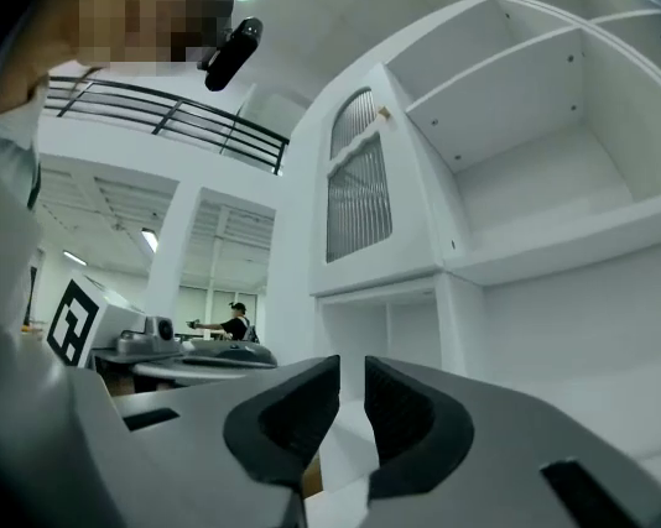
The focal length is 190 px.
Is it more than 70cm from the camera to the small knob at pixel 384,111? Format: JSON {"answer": false}
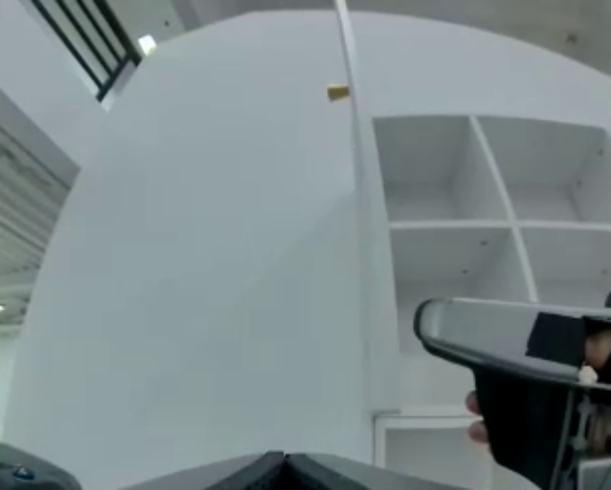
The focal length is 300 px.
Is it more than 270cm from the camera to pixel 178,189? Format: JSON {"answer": false}
